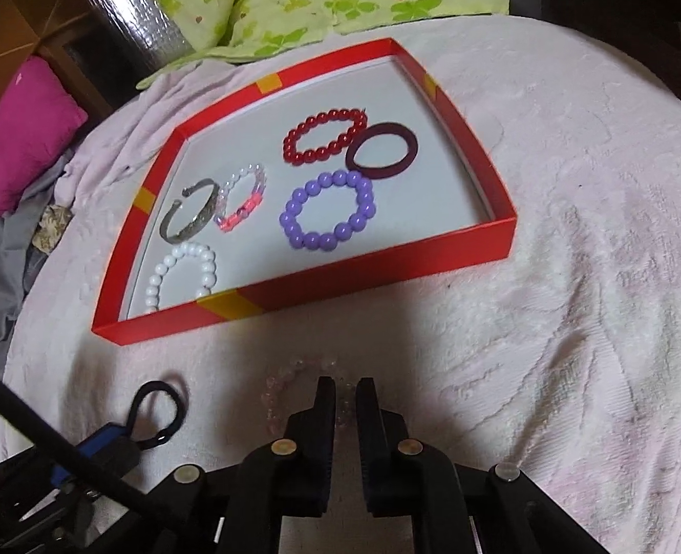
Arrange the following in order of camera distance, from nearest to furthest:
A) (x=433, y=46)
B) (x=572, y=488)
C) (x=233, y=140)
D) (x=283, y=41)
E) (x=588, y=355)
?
1. (x=572, y=488)
2. (x=588, y=355)
3. (x=233, y=140)
4. (x=433, y=46)
5. (x=283, y=41)

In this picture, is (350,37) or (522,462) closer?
(522,462)

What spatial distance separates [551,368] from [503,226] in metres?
0.062

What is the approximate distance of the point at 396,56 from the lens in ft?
0.870

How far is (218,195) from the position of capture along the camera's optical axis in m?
0.224

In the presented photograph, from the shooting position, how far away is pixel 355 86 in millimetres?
258

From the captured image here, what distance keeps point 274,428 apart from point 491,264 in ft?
0.418

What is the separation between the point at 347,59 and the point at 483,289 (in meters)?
0.279

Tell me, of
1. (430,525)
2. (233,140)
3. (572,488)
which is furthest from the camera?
(233,140)

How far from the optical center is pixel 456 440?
0.104 m

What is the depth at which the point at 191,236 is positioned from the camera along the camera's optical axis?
0.716 ft

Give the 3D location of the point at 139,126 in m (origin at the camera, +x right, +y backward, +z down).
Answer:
(-0.340, -0.413, -0.266)

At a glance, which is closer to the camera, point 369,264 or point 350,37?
point 369,264

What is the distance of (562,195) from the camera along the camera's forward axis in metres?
0.147

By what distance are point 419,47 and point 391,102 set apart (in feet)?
0.557

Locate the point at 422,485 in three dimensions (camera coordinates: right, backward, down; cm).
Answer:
(1.9, -6.1, 4.9)

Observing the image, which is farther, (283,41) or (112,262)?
(283,41)

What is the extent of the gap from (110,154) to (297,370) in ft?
1.851

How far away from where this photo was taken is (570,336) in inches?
4.23

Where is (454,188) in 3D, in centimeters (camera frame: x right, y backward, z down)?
(6.3, -16.3, -5.0)

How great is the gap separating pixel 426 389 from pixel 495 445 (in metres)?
0.038

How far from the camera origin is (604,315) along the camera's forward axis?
105 mm

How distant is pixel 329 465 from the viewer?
0.075 m
